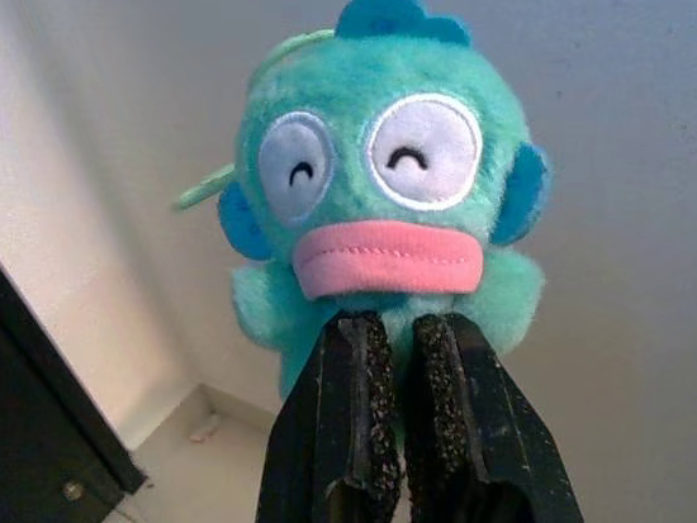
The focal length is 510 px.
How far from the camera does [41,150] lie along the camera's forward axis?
74.4 cm

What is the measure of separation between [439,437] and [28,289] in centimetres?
85.6

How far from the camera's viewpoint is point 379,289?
93mm

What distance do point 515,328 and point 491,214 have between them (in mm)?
24

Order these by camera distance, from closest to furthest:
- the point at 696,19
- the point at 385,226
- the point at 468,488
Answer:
1. the point at 468,488
2. the point at 385,226
3. the point at 696,19

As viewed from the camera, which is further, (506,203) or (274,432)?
(506,203)

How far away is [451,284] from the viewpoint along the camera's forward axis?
9.4cm

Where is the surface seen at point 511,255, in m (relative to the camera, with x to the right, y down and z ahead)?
(0.034, -0.001, 0.109)

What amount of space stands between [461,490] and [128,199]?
0.775 metres

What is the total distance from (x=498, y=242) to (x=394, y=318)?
2.9 centimetres

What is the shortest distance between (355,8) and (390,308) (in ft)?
0.206

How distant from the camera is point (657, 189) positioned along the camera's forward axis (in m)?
0.362

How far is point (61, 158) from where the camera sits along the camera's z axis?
760 mm

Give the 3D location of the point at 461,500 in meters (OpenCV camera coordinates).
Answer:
(0.015, 0.032, 0.068)

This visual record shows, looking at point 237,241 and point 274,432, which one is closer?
point 274,432

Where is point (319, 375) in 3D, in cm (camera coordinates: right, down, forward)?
(-0.4, 1.7, 7.8)

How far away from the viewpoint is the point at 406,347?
3.68 inches

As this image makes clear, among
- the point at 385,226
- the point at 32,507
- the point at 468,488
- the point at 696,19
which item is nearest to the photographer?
the point at 468,488

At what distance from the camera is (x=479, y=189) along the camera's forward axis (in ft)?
0.327

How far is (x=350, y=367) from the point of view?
79 mm

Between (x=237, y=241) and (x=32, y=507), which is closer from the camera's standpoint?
(x=237, y=241)

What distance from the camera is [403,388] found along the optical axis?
3.65 inches

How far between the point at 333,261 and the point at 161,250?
73.7cm
